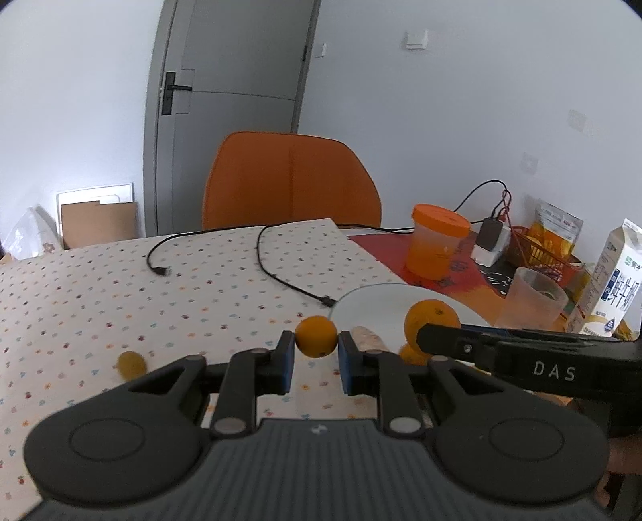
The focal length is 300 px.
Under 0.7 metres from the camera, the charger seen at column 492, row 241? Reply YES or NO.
YES
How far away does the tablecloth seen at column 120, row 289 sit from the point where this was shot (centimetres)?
30.4 centimetres
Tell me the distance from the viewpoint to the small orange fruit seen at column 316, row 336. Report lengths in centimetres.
14.6 centimetres
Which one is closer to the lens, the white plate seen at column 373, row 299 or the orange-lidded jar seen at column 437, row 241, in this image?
the white plate
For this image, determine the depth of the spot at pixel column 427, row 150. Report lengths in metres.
0.910 metres
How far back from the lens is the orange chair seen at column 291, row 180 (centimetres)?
72.7 centimetres
